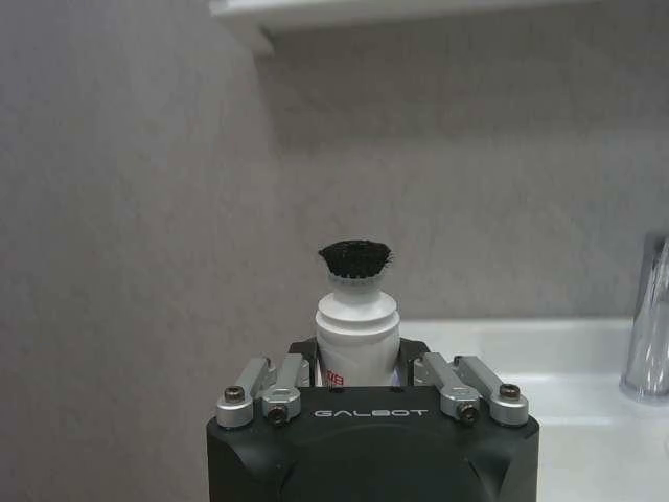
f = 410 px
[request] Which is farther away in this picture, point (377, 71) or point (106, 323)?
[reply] point (106, 323)
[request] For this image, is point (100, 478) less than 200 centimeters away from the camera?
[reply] yes
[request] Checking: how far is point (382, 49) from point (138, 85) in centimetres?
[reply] 32.2 centimeters
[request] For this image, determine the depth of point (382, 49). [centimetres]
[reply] 49.0 centimeters
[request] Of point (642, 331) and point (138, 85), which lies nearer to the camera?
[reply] point (642, 331)
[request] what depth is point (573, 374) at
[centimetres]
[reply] 49.8 centimeters
